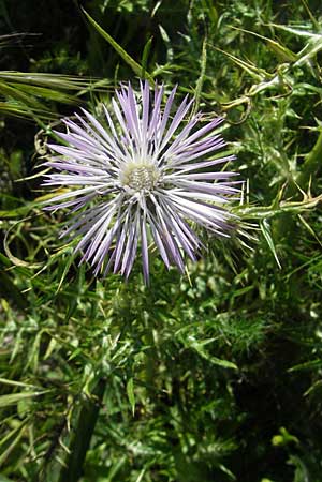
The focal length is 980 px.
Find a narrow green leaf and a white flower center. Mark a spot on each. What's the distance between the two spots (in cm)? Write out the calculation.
Narrow green leaf: at (119, 49), depth ≈ 23.9 cm
White flower center: at (140, 176), depth ≈ 23.1 cm
Gap in the image plane ≈ 3.2 cm
Depth gap = 23.9 − 23.1 = 0.8 cm
Straight-line distance = √(gap in the image plane² + depth gap²) = √(3.2² + 0.8²) = 3.3 cm
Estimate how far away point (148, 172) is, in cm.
23.2
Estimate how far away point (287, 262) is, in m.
0.317
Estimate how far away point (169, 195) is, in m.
0.231
